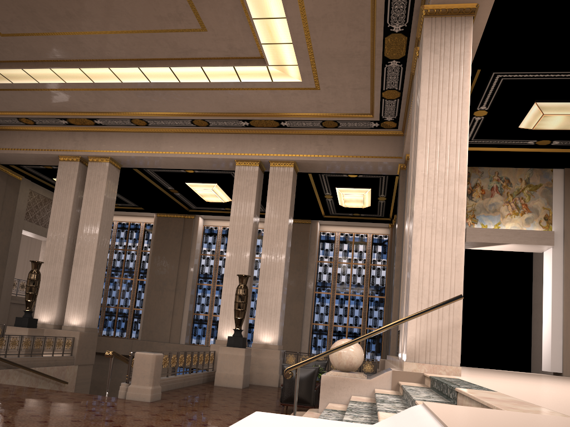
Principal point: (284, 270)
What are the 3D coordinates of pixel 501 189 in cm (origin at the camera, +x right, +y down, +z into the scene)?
(578, -214, 1311)

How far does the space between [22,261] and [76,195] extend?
1038 cm

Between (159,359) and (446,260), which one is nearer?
(446,260)

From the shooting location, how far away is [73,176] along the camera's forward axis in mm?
15303

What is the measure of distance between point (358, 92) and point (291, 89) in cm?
164

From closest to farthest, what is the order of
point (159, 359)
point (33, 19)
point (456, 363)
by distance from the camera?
point (456, 363), point (159, 359), point (33, 19)

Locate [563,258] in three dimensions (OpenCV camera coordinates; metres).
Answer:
(7.13, -0.28, 12.57)

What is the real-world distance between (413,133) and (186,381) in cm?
713

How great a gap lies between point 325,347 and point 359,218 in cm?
551

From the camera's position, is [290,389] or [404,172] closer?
[290,389]

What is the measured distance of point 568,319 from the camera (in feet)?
40.3

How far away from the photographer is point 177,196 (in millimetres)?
19496

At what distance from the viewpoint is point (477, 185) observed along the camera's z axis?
13235 mm

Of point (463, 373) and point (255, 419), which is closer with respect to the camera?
point (255, 419)

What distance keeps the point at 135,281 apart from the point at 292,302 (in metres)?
7.44

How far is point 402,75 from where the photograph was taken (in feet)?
35.5

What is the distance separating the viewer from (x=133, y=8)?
967 centimetres

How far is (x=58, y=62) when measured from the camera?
1193 cm

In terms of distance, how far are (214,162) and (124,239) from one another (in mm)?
9792

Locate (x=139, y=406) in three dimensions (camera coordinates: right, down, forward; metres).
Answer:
(-2.31, 2.17, 7.78)

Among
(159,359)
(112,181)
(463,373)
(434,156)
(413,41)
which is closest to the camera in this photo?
(434,156)

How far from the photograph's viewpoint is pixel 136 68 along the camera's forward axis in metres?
11.7

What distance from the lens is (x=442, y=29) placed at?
23.8ft
